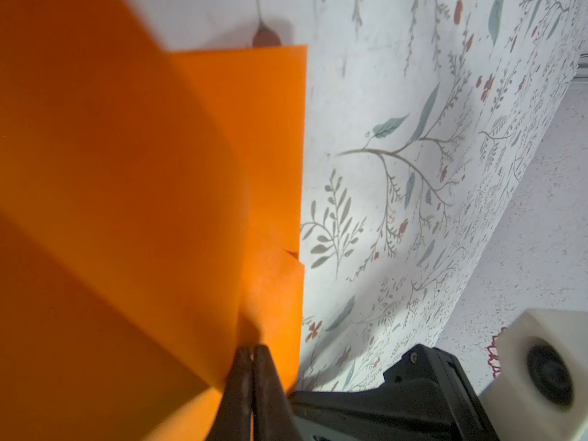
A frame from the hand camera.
Prompt: What distance separates pixel (487, 303) from the camera?
Response: 64.0 cm

Prompt: Pixel (524, 152) is how far from the camera?
Response: 45.5 cm

Prompt: i need the depth for pixel (190, 333)
Response: 6.7 cm

Prompt: Pixel (292, 275) is how far from the camera?
Response: 9.8 cm

Prompt: 7.3 cm — is pixel (395, 49) closer than that to the camera? Yes or no?
Response: No

Prompt: Pixel (438, 412) and pixel (447, 134): which is further from the camera?
Response: Pixel (447, 134)

Prompt: Using depth, how far is pixel (487, 303) from pixel (438, 412)?
Response: 62.3 cm

Prompt: Measure the straight-line distance from pixel (395, 49) to pixel (292, 275).
Response: 8.8 cm

